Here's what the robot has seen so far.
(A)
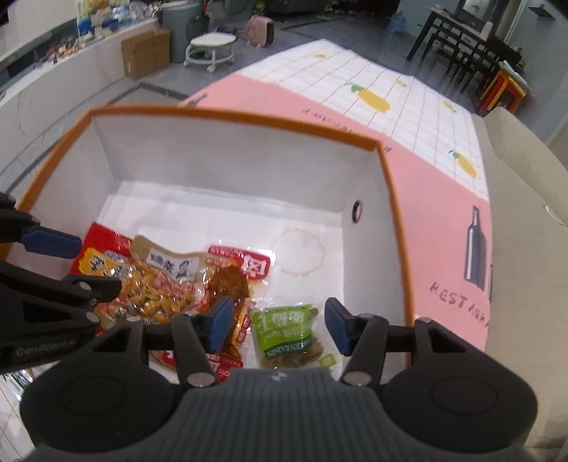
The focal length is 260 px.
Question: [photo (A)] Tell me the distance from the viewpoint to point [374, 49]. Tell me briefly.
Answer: The distance between the lens and point [374, 49] is 210.1cm.

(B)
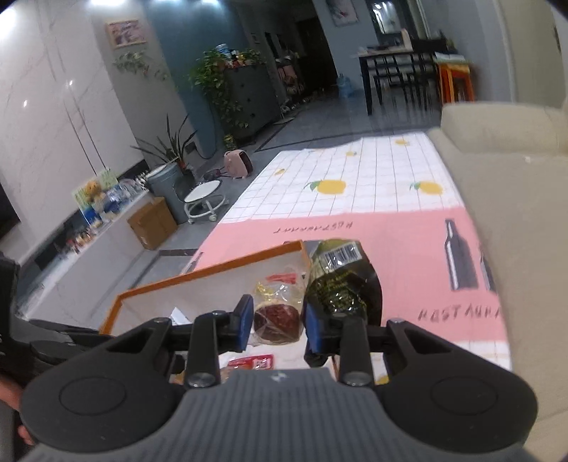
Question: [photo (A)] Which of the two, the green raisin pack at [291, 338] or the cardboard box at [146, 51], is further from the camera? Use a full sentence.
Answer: Of the green raisin pack at [291, 338] and the cardboard box at [146, 51], the more distant from the viewpoint is the cardboard box.

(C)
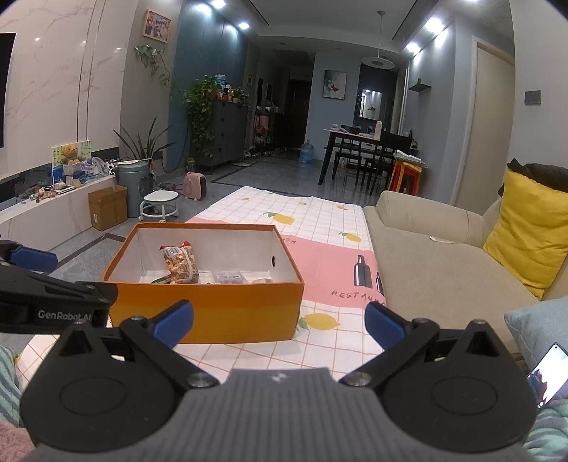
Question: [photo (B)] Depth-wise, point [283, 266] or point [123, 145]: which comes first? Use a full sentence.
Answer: In the comparison between point [283, 266] and point [123, 145], the closer to the camera is point [283, 266].

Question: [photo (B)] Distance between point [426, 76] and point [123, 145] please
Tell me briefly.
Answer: The Euclidean distance from point [426, 76] to point [123, 145] measures 323.2cm.

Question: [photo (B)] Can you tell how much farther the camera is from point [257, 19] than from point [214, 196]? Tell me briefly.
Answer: With point [214, 196] set to zero depth, point [257, 19] sits at 197.3cm.

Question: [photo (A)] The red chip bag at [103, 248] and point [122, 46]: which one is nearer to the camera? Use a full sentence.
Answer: From the camera's viewpoint, the closer of the red chip bag at [103, 248] and point [122, 46] is the red chip bag at [103, 248].

